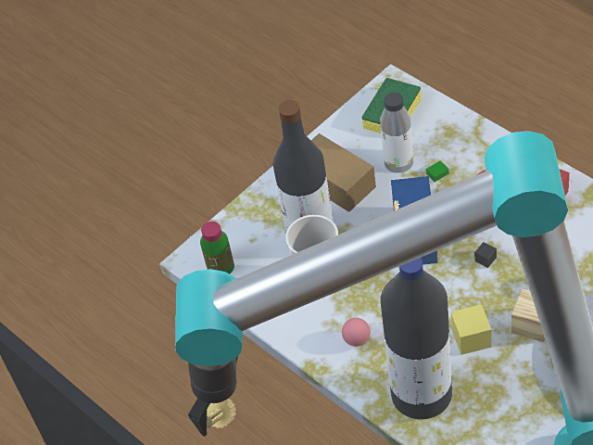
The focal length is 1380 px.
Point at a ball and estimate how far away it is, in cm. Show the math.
Location: (356, 332)
Opposite edges: (356, 317), (356, 346)
Span in pixels = 346 - 317 = 29 px
Physical span ≈ 4.2 cm
Distance from the camera = focal length * physical span / span in pixels = 1380 * 4.2 / 29 = 199.9 cm
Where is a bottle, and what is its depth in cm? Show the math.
Location: (396, 134)
Opposite edges: (382, 133), (410, 131)
Span in pixels = sqrt((410 - 382)^2 + (133 - 131)^2) = 28 px
Physical span ≈ 4.5 cm
Distance from the camera = focal length * physical span / span in pixels = 1380 * 4.5 / 28 = 221.8 cm
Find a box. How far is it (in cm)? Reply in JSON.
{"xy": [345, 173], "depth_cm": 218.7}
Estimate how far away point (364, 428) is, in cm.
298.3
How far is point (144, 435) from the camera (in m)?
3.036
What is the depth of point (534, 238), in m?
1.447
